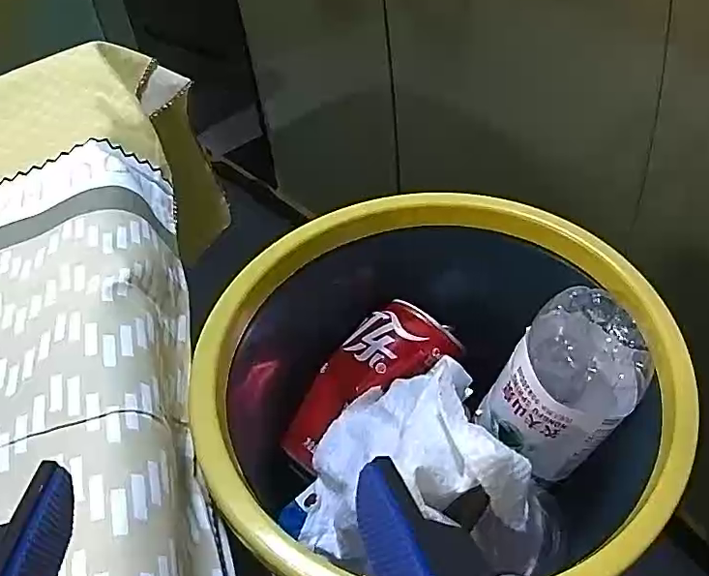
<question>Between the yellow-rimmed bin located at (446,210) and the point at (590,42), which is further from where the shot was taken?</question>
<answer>The point at (590,42).</answer>
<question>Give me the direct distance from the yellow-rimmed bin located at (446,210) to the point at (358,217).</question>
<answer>Approximately 5.1 cm.</answer>
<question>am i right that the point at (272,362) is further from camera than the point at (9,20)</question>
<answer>No.</answer>
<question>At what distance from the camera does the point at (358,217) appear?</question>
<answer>Approximately 33.1 cm.</answer>
